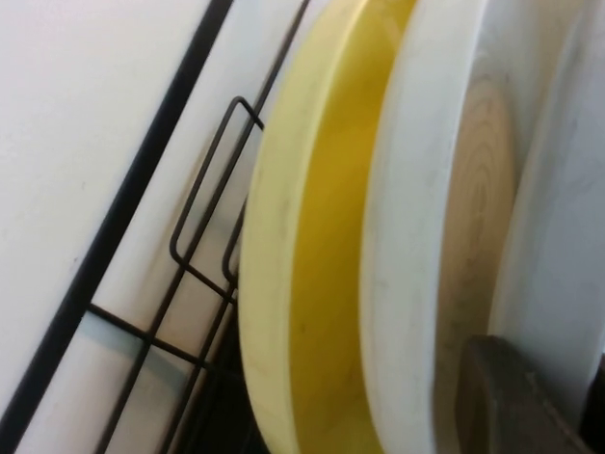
the grey-blue plate near x=563, y=227 range from camera = 0.097m.
the grey-blue plate near x=563, y=227 → the point at x=65, y=231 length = 0.165m.
the point at x=132, y=327 camera distance = 0.243m.
camera range to the point at x=215, y=276 = 0.288m.
the point at x=207, y=351 depth (from camera) = 0.289m.
3D distance between the point at x=207, y=351 and the point at x=590, y=404 = 0.214m.
deeper object, the point at x=188, y=287 vs the point at x=538, y=301 = The point at x=188, y=287.
lens-to-point at x=65, y=231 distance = 0.204m.
